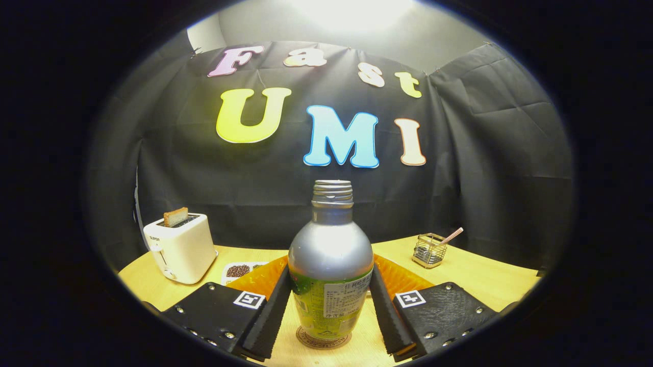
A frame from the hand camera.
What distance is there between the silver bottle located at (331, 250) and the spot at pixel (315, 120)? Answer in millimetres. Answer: Roughly 644 mm in a straight line.
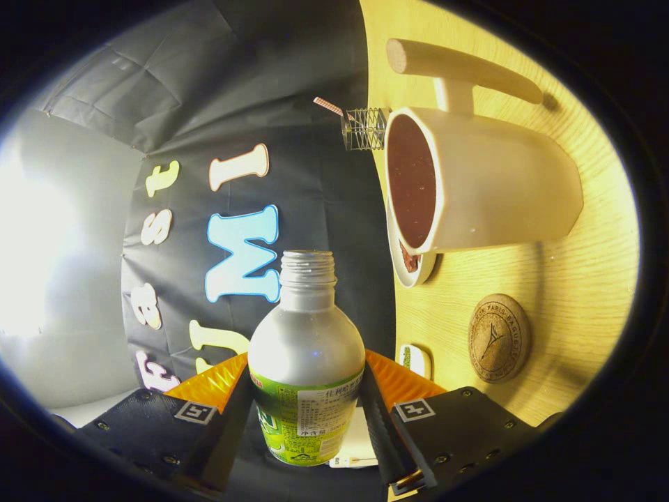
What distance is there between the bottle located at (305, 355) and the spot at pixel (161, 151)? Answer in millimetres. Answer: Roughly 1476 mm in a straight line.
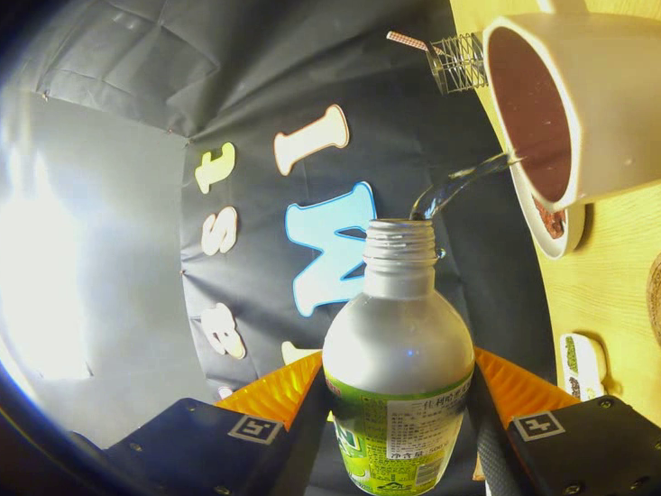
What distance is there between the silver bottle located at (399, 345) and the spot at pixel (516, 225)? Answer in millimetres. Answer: Roughly 564 mm in a straight line.
